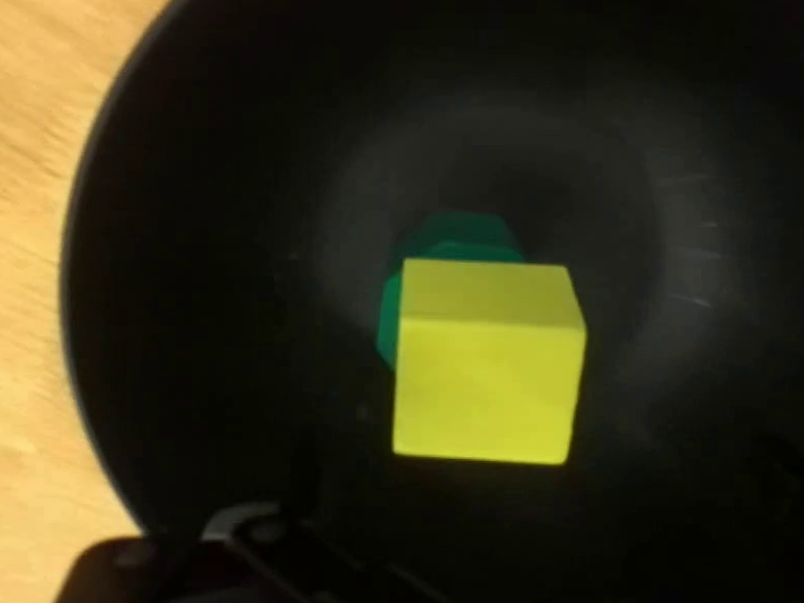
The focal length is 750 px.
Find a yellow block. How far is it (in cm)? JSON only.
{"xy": [492, 324], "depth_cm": 12.8}
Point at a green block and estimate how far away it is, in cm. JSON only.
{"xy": [455, 236], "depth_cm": 17.8}
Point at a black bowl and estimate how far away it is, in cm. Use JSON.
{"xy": [724, 152], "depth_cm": 17.6}
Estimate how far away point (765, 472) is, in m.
0.149
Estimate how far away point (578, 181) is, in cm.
18.9
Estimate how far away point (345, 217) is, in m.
0.195
